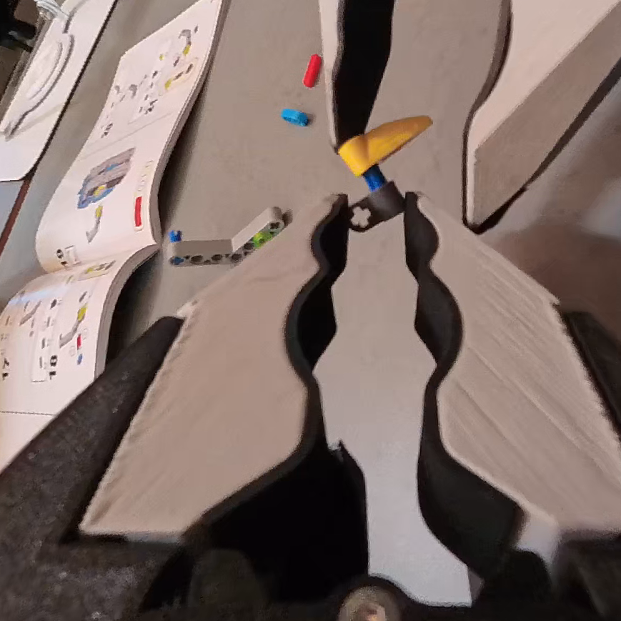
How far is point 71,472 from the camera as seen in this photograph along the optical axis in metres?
0.075

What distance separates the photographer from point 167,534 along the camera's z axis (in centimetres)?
6.8

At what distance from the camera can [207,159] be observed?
30.3 centimetres

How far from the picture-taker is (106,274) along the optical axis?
0.298 meters

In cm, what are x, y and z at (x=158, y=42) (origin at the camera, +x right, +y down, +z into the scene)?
(-10.4, -19.2, 40.2)

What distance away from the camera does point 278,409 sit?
8.0 cm

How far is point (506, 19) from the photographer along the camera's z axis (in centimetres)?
8.8

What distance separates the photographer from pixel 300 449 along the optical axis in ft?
0.244

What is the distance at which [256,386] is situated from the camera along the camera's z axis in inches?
3.28

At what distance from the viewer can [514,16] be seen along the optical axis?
0.086 meters
